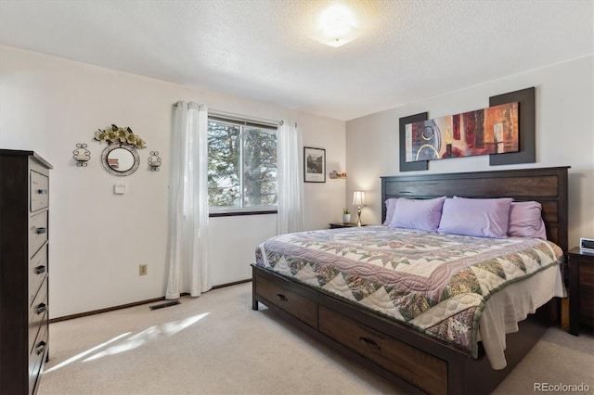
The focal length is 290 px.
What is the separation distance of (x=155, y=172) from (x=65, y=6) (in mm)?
1637

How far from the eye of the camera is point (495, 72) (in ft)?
10.0

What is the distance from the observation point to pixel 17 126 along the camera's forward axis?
8.34 feet

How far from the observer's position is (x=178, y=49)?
2549 mm

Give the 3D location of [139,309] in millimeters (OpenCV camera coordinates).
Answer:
(-1617, 1150, 2992)

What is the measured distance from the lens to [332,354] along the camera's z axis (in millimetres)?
2111

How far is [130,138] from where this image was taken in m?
3.04

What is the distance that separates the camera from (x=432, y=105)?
12.6ft

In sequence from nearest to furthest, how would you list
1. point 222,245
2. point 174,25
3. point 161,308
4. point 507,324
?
1. point 507,324
2. point 174,25
3. point 161,308
4. point 222,245

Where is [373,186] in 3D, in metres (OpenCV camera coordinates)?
(1.21, -0.17, 4.61)

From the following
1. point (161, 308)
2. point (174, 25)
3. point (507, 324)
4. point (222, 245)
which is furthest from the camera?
point (222, 245)

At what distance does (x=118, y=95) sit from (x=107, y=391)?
2.66m

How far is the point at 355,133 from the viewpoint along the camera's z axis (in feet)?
16.1

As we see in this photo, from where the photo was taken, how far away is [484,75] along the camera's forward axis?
313 cm

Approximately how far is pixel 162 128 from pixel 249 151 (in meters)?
1.13

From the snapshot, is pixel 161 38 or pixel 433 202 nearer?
pixel 161 38

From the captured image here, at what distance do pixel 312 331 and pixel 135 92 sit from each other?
297 centimetres

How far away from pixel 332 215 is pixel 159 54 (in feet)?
11.0

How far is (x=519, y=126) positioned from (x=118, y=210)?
4.31 m

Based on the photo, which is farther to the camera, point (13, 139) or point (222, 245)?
point (222, 245)

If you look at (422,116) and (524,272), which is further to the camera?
(422,116)

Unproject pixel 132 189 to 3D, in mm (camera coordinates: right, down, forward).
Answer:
(-1758, -84, 3105)

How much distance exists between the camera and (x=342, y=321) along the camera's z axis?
1.97m
